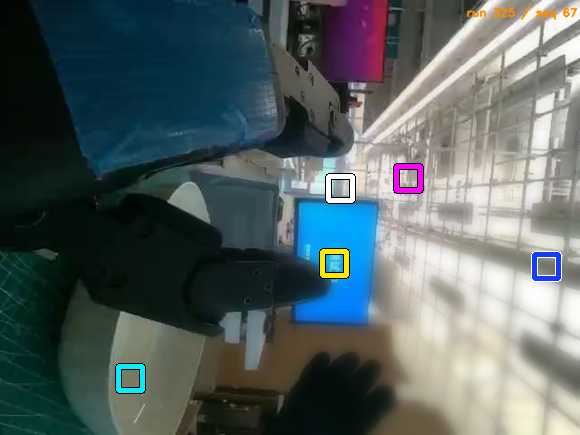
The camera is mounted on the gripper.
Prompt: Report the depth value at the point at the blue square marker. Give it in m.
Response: That's 2.71 meters.

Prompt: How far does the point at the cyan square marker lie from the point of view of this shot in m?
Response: The depth is 0.34 meters.

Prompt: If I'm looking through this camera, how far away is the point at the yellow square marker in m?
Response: 1.47 meters from the camera.

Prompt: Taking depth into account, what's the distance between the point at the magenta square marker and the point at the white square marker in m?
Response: 0.98 meters

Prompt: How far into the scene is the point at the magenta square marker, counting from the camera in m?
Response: 5.11 meters or so.

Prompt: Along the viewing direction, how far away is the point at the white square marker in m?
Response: I'd estimate 5.31 meters.

